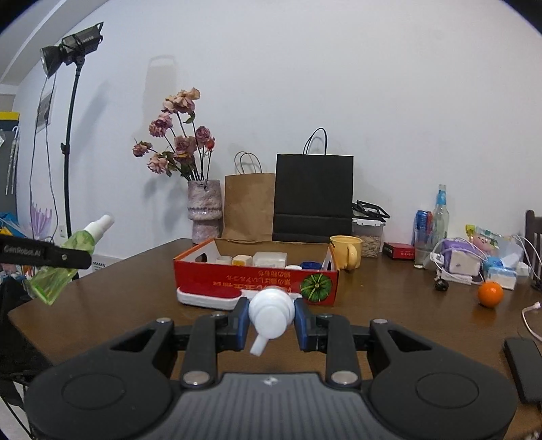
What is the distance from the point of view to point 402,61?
2.253 feet

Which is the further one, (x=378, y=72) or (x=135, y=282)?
(x=378, y=72)

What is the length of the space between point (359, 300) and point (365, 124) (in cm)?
64.9

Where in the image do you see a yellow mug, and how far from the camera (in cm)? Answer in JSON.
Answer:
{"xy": [347, 252], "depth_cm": 65.2}

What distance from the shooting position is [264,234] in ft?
2.900

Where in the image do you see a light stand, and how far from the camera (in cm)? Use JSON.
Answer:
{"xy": [67, 148], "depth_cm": 75.5}

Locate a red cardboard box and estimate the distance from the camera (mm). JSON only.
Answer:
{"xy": [254, 277], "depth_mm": 473}

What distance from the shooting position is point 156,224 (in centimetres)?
111.0

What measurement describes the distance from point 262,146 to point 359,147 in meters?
0.360

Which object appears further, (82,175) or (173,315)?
(82,175)

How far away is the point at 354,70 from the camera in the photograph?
751 mm

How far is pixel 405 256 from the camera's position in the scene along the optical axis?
758 mm

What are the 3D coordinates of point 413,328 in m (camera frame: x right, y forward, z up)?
(0.241, 0.367, -0.144)

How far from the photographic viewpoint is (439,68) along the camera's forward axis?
0.648m

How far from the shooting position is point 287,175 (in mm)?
805

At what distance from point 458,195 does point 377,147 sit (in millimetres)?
368

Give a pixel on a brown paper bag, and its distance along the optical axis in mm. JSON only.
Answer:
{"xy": [249, 206], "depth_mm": 901}

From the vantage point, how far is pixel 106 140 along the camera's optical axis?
1.094 metres

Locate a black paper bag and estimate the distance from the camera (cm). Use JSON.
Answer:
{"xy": [313, 198], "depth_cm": 79.3}

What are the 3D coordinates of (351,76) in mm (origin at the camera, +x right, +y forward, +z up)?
(297, 760, 629)

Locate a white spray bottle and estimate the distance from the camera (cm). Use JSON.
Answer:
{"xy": [271, 309], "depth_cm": 12.4}

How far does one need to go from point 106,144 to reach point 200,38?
753 millimetres

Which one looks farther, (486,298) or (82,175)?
(82,175)
